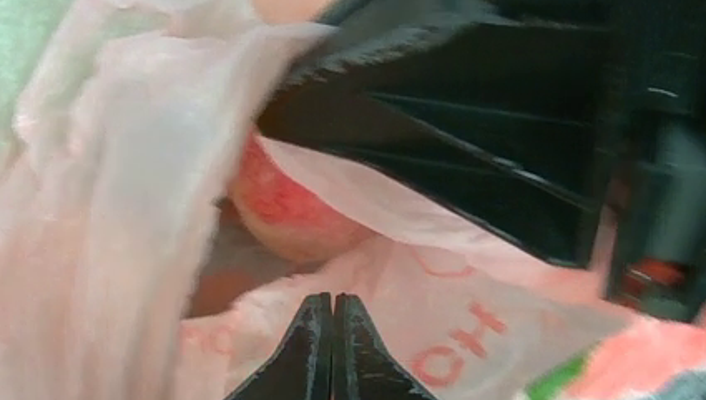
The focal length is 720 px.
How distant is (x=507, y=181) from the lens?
0.140 meters

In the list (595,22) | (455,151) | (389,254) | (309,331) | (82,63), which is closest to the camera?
(595,22)

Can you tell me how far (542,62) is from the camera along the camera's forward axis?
4.41 inches

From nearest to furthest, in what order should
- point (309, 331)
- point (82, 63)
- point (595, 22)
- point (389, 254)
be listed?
point (595, 22), point (309, 331), point (82, 63), point (389, 254)

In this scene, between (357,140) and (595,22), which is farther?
(357,140)

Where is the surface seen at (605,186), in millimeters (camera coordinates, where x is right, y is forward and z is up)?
(39, 113, 2)

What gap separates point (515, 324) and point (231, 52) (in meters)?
0.091

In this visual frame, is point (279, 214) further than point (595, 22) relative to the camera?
Yes

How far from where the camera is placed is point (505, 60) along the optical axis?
0.114 metres

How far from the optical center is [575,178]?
0.122 metres

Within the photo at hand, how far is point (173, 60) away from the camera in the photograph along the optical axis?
13.7 cm

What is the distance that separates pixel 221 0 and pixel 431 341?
0.315ft

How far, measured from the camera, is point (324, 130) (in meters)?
0.152

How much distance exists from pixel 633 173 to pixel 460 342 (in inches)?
3.38

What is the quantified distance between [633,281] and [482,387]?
60mm

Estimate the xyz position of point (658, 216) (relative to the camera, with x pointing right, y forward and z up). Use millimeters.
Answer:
(43, 101, -2)

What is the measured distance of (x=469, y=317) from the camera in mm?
177

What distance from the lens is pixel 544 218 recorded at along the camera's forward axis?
13.7cm

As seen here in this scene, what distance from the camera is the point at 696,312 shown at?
0.383 ft

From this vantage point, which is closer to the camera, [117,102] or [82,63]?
[117,102]

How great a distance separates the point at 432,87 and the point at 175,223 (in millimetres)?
51

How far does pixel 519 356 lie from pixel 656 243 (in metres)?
0.068

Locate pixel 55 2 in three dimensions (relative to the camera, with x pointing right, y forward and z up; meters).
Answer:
(-0.070, 0.169, 0.046)
